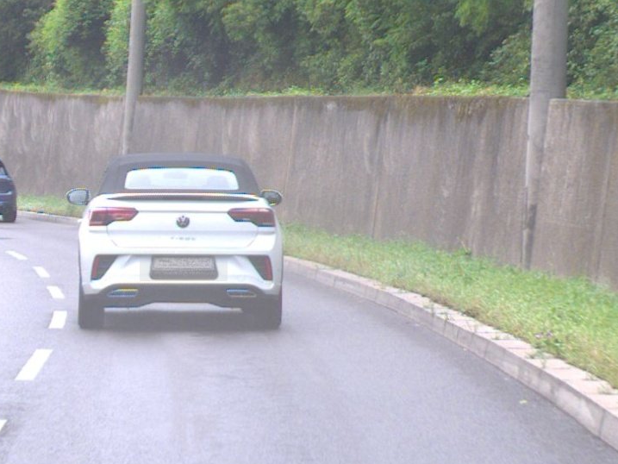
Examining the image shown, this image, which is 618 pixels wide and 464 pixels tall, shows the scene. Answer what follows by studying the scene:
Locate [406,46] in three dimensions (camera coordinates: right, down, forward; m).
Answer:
(1.66, -3.15, 50.45)

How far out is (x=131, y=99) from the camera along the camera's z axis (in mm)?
67348

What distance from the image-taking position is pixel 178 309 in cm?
2417

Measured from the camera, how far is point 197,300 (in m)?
24.5

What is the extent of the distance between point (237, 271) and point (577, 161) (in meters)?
5.99

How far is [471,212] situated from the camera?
35.9m

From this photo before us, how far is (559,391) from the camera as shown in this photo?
1862 centimetres

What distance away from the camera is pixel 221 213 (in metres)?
24.4

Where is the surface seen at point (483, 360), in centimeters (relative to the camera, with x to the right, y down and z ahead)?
(128, 93, 2161)

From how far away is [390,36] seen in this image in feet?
165

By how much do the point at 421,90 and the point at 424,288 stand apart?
589 inches

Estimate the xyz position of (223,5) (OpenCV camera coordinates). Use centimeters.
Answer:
(-177, -467, 6127)

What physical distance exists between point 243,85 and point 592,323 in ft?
142

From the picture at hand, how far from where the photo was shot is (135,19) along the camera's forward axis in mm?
67913

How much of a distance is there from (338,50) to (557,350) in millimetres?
35420

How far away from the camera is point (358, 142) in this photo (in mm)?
45894

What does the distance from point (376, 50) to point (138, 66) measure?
20.2 m
